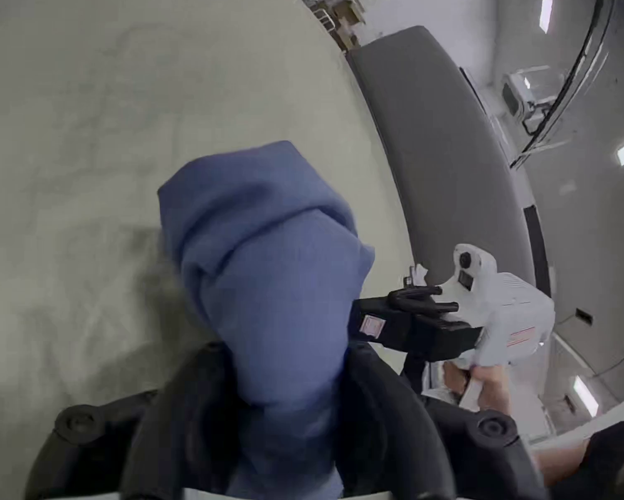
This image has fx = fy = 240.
- Ranking the point at <492, 186> and the point at <100, 103> by distance from the camera, which comes out farther?
- the point at <492, 186>
- So how far is the point at <475, 157> from the point at <474, 152>?
- 2.0 cm
- How far is the point at <488, 143> from me, looking through this camera?
- 72.0 cm
- How far from the point at <492, 186> is the point at <100, 103>?
- 106.0 cm
- Report the point-to-point distance between the point at <443, 221> and the point at <413, 210>.
- 13.3 cm
- Estimate how far from the lens the point at <413, 210> is.
- 91.1 cm
